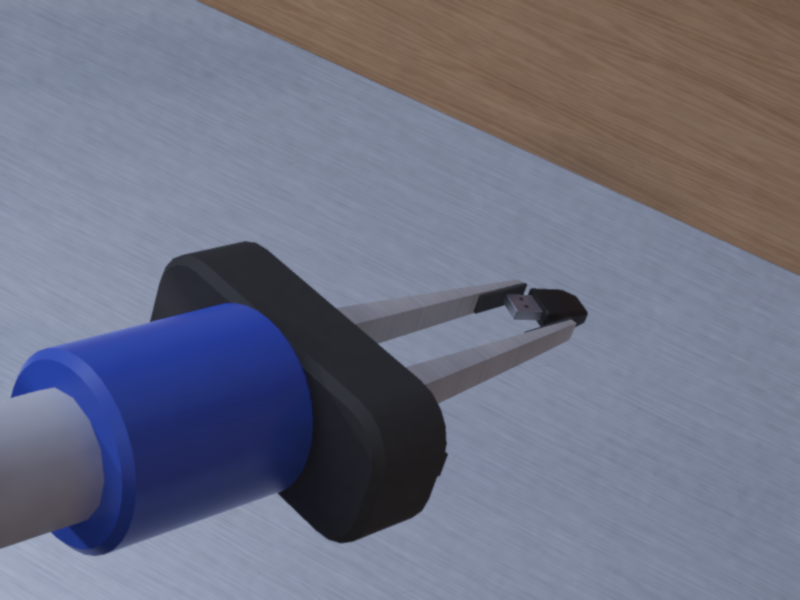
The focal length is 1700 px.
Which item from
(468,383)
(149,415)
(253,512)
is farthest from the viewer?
(253,512)

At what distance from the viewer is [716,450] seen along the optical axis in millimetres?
917

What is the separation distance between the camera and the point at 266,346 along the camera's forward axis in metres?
0.554

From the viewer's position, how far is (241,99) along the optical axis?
1.040 m

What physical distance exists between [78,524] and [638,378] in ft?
1.542

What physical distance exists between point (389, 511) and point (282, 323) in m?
0.073

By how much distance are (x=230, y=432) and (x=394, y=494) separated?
2.42 inches

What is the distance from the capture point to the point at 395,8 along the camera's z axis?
1.877 meters

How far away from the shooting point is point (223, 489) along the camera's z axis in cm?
54.1

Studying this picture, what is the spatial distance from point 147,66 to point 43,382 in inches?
21.72

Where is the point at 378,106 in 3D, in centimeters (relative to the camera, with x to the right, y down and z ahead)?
(-1.3, -11.8, 103.8)

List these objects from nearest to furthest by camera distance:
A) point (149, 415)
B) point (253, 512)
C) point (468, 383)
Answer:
point (149, 415) → point (468, 383) → point (253, 512)

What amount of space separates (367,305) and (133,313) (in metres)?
0.347

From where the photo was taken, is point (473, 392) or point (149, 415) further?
point (473, 392)

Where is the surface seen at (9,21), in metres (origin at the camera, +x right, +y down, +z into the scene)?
(-0.246, -0.176, 1.072)

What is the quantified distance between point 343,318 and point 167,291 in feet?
0.219

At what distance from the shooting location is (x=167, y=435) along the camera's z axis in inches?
20.38

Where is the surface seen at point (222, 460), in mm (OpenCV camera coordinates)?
(-56, 50, 534)

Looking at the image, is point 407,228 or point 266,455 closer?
point 266,455

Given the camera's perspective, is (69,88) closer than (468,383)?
No

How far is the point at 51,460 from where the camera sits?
1.651 feet

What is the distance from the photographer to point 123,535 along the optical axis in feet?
1.705

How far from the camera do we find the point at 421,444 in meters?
0.558
